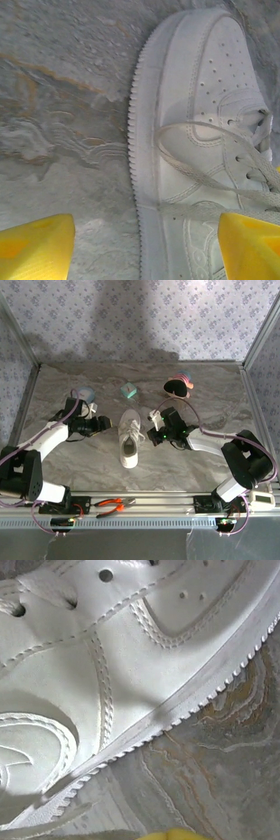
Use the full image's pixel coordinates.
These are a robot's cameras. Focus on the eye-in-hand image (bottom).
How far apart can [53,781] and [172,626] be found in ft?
0.197

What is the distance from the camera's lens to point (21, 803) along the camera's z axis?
106 millimetres

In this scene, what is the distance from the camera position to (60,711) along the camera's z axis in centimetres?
9.9

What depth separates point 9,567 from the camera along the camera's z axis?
0.231m

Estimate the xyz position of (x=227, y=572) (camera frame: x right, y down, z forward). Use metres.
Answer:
(0.028, -0.040, 0.111)

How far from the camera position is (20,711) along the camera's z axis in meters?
0.095

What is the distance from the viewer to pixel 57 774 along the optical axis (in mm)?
109

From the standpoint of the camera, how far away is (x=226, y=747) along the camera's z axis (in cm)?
14.6

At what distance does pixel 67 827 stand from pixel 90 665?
0.090m

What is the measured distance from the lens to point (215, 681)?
0.131 meters

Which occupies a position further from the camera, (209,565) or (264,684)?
(264,684)

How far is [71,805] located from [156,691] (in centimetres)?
7.9

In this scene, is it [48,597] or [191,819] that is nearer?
[48,597]

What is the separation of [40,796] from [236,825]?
75mm

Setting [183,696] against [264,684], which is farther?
[264,684]

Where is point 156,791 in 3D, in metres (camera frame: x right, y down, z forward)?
(0.007, 0.039, 0.150)

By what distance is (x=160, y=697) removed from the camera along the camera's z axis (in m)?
0.113

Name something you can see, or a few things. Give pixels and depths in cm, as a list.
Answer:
- shoe (54, 679): 9.7 cm
